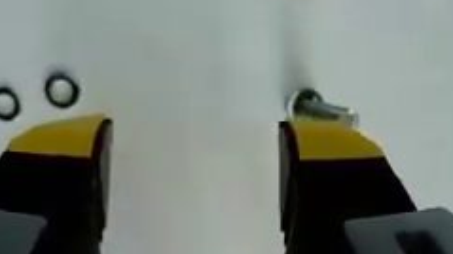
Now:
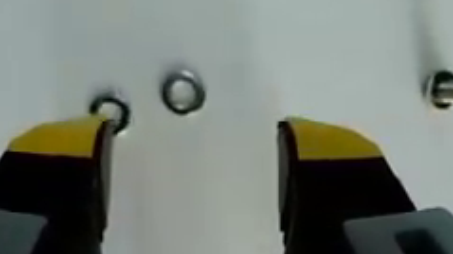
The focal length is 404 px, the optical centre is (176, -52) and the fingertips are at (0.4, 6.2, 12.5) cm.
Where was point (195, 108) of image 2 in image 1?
[72, 102]
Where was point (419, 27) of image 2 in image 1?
[285, 48]
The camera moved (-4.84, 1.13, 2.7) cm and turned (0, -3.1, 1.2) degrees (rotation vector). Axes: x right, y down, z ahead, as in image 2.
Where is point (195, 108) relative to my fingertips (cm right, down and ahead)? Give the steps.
Match in image 1: (72, 102)
Lens distortion: too large to triangulate
Depth: about 16.2 cm
Right of the camera: about 0.8 cm
Down from the camera: about 6.8 cm
Offset = (right, down, depth) - fingertips = (0.8, 6.8, 16.2) - (0.4, 6.2, 12.5) = (0.4, 0.6, 3.7) cm
Between the fingers? no
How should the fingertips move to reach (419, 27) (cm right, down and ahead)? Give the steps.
Match in image 1: (285, 48)
Lens distortion: too large to triangulate
Depth: about 16.3 cm
Right of the camera: about 11.5 cm
Down from the camera: about 3.7 cm
Offset = (right, down, depth) - fingertips = (11.5, 3.7, 16.3) - (0.4, 6.2, 12.5) = (11.1, -2.5, 3.8) cm
Between the fingers? no
